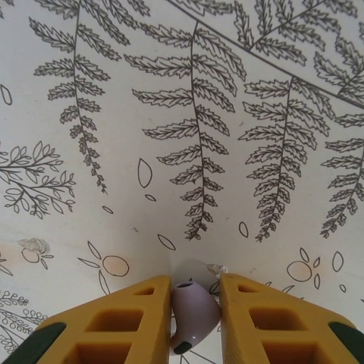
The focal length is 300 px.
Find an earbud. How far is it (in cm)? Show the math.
Location: (195, 318)
Opposite edges: (195, 346), (196, 282)
Apparent size = √((196 - 195)² + (346 - 282)²) = 64 px
True size ≈ 1.8 cm
Distance = focal length · true size / apparent size = 300 · 1.8 / 64 = 8.4 cm
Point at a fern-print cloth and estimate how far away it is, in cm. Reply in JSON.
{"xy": [193, 113], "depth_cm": 7.4}
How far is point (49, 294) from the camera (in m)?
0.101
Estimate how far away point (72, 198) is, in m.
0.086
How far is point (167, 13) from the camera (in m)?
0.066
